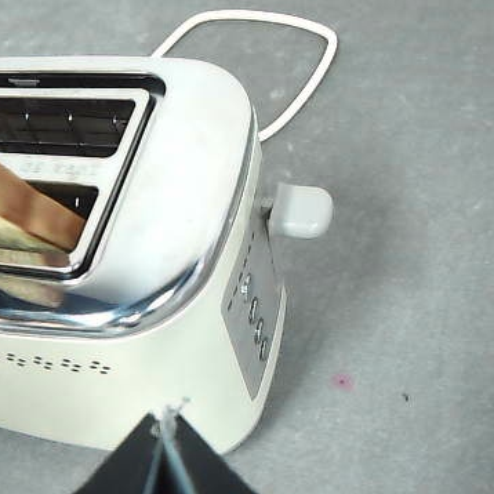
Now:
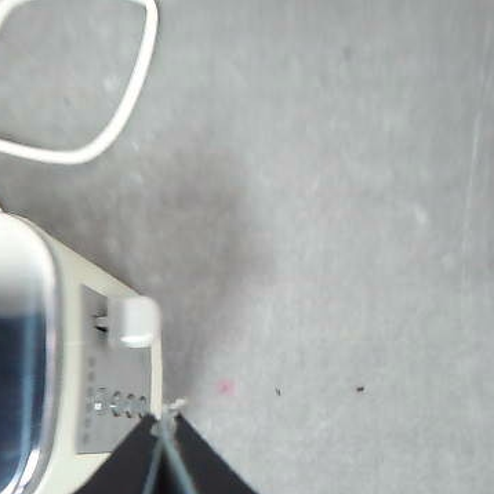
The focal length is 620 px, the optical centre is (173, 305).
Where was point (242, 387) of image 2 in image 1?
[362, 383]
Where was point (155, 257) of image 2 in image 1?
[289, 243]
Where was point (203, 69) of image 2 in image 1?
[373, 96]
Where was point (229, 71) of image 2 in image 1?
[400, 100]
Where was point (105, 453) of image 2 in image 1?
[233, 351]
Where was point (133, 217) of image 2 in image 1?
hidden
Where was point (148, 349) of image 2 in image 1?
[278, 302]
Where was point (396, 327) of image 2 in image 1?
out of view
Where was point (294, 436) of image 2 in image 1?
[417, 447]
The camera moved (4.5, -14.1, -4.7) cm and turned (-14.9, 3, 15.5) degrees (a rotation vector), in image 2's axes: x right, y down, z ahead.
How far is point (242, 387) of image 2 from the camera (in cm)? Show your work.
In image 1: (362, 383)
Lens distortion: small
With the camera's turn undone = (362, 383) rotated by (14.9, -3, -15.5) degrees = (321, 174)
Shift in y = 174 − 387 = -213 px
Pixels from centre = 174 − 305 = -131 px
Depth = (focal length × move down − pixels from centre × move ahead) ÷ shift = (620 × (-14.1) − (-131) × (-4.7)) ÷ (-213) = (-8742 − 615.7) ÷ (-213) = -9357.7 ÷ (-213) = 43.9 cm
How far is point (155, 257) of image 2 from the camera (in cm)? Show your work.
In image 1: (289, 243)
Lens distortion: small
With the camera's turn undone = (289, 243) rotated by (14.9, -3, -15.5) degrees = (218, 48)
Shift in y = 48 − 257 = -209 px
Pixels from centre = 48 − 305 = -257 px
Depth = (focal length × move down − pixels from centre × move ahead) ÷ shift = (620 × (-14.1) − (-257) × (-4.7)) ÷ (-209) = (-8742 − 1207.9) ÷ (-209) = -9949.9 ÷ (-209) = 47.6 cm
